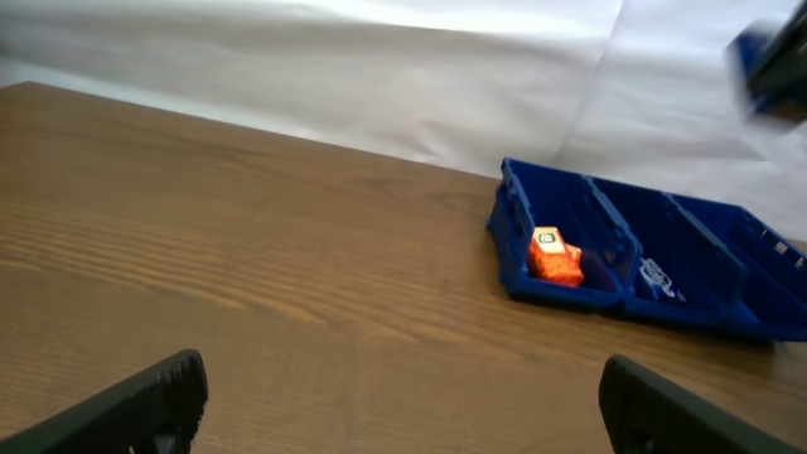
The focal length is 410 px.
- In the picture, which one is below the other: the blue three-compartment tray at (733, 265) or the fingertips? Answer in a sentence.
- The fingertips appear below the blue three-compartment tray at (733, 265) in the picture.
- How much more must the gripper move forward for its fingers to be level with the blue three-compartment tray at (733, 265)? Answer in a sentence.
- The forward offset of the blue three-compartment tray from the gripper's fingertips along the gripper's axis is 259 millimeters.
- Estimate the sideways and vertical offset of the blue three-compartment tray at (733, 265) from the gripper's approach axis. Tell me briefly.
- Move the gripper 288 millimeters right and 118 millimeters down.
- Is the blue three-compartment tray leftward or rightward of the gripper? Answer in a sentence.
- In the photo, the blue three-compartment tray is found to the right of the gripper.
